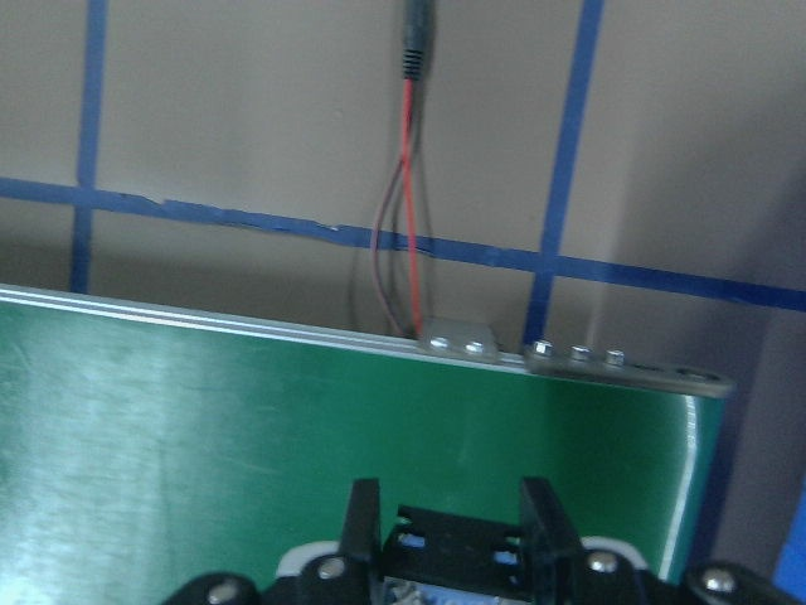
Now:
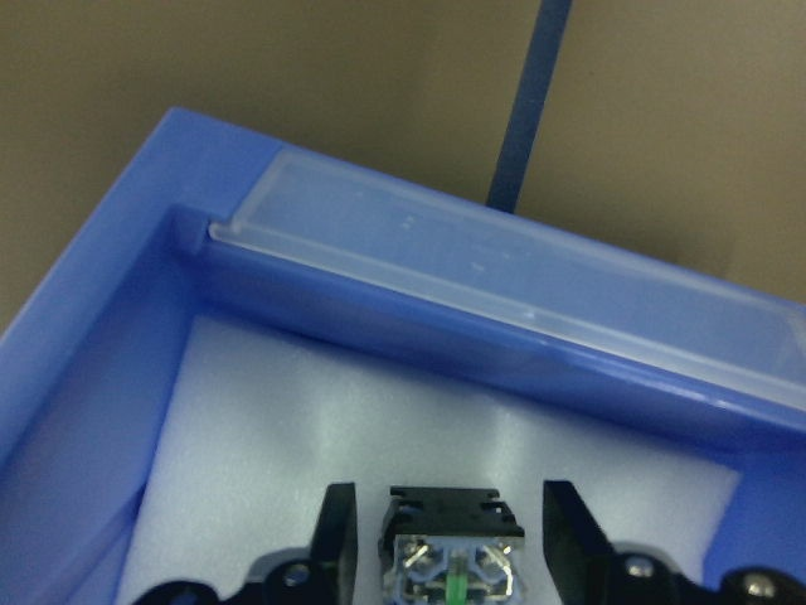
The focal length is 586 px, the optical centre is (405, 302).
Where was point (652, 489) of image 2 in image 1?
out of view
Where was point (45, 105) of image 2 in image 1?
[763, 99]
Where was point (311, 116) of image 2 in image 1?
out of view
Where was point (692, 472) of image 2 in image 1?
out of view
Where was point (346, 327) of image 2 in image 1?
out of view
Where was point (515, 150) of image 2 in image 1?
out of view
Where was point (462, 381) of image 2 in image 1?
out of view
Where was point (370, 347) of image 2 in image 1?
out of view
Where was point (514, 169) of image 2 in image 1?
out of view
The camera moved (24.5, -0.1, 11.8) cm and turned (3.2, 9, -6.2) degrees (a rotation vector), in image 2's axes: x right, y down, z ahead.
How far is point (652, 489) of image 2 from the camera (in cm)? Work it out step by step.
In image 1: out of view, so can't triangulate
Depth by eye ≈ 18.0 cm
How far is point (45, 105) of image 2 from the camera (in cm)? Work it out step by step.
In image 1: (763, 99)
Lens distortion: small
With the camera's turn undone = (763, 99) rotated by (-3.2, -9, 6.2) degrees = (658, 180)
Parallax in x = 658 − 45 = 613 px
Pixels from centre = 658 − 405 = 253 px
Depth = (focal length × move right − pixels from centre × move ahead) / parallax = (586 × 24.5 − 253 × 11.8) / 613 = (14357 − 2985.4) / 613 = 11371.6 / 613 = 18.6 cm
